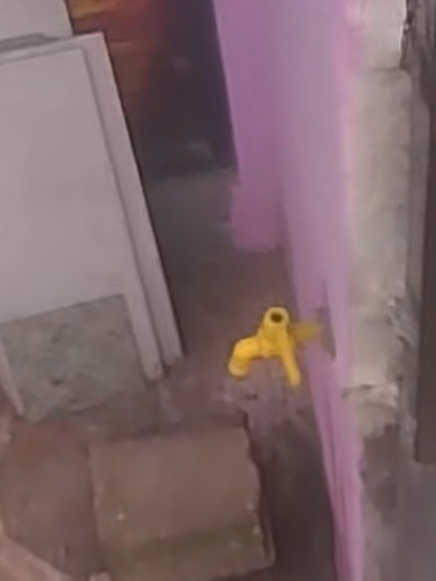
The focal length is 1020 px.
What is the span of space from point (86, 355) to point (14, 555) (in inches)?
22.38

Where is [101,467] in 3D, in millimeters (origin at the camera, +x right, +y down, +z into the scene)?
(-168, 257, 1558)

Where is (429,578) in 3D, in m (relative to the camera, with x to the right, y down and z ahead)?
(0.179, 0.243, 0.878)

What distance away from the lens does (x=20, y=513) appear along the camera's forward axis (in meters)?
1.709

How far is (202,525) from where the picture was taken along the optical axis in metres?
1.525

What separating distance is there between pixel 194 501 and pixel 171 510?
0.036 metres

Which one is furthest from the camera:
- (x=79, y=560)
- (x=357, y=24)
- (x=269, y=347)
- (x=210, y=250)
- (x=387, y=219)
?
(x=210, y=250)

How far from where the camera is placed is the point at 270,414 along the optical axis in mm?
1718

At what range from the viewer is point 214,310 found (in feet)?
6.190

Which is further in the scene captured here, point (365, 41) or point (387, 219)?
point (387, 219)

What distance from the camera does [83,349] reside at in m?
1.736

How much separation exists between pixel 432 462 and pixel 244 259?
120.3cm

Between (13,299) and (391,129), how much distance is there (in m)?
1.266

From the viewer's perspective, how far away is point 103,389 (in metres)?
1.774

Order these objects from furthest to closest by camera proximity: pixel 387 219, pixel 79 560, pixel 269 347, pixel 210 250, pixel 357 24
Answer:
pixel 210 250 → pixel 79 560 → pixel 269 347 → pixel 387 219 → pixel 357 24

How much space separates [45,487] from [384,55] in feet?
4.672

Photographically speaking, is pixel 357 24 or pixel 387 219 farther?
pixel 387 219

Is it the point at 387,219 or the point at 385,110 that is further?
the point at 387,219

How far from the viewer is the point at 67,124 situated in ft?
4.993

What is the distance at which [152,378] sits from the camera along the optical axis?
1.783 meters

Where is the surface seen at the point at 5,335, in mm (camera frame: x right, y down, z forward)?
(-342, 70, 1710)

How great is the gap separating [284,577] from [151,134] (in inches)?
29.59

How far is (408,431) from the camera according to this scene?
2.172 feet
